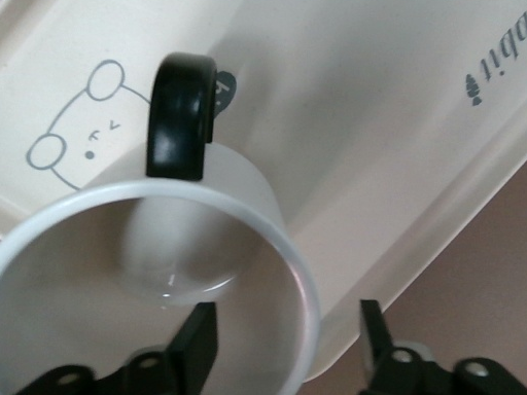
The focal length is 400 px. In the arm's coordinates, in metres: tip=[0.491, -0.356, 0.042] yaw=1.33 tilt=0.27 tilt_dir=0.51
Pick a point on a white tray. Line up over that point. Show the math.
White tray: pixel (357, 31)
Going straight down, the gripper lands at: (289, 320)
Offset right in the picture ~ 0.043 m
Offset up in the picture ~ 0.115 m
Picture right, in the arm's axes = (cos(yaw), sin(yaw)) = (cos(1.33), sin(1.33)) = (0.238, 0.971)
Picture up, in the arm's axes = (-sin(yaw), cos(yaw)) = (-0.971, 0.238)
Move = offset right * picture right + offset up * picture up = 0.043 * (0.238, 0.971) + 0.115 * (-0.971, 0.238) = (-0.101, 0.069) m
Goal = tip + move = (0.491, -0.356) + (-0.101, 0.069) = (0.390, -0.287) m
Length of the move = sqrt((-0.101)**2 + 0.069**2) = 0.122 m
Lined up before the move (within 0.02 m)? 0.122 >= 0.02, so no
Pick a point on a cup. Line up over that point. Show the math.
Cup: pixel (99, 278)
Going straight down, the gripper lands at: (289, 320)
Offset right in the picture ~ -0.079 m
Offset up in the picture ~ 0.013 m
Picture right, in the arm's axes = (cos(yaw), sin(yaw)) = (cos(1.33), sin(1.33)) = (0.238, 0.971)
Picture up, in the arm's axes = (-sin(yaw), cos(yaw)) = (-0.971, 0.238)
Move = offset right * picture right + offset up * picture up = -0.079 * (0.238, 0.971) + 0.013 * (-0.971, 0.238) = (-0.031, -0.074) m
Goal = tip + move = (0.491, -0.356) + (-0.031, -0.074) = (0.460, -0.430) m
Length of the move = sqrt((-0.031)**2 + (-0.074)**2) = 0.080 m
Lined up before the move (within 0.02 m)? 0.080 >= 0.02, so no
